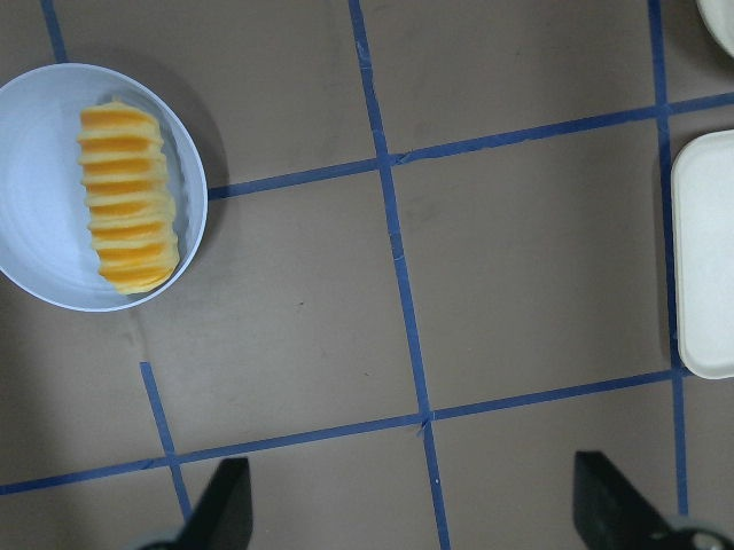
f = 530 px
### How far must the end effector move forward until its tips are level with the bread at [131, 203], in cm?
26.7 cm or so.

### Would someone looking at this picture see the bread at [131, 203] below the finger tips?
No.

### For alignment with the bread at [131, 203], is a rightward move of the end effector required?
No.

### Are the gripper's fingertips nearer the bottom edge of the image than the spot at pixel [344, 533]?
No.

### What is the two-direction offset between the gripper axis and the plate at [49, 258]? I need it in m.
You'd move 0.290 m left and 0.038 m up.

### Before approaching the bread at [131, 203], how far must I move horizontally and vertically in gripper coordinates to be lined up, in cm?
It's 19.9 cm left and 8.5 cm up in the gripper's frame.

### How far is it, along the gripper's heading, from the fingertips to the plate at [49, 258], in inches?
It's 12.1 in.

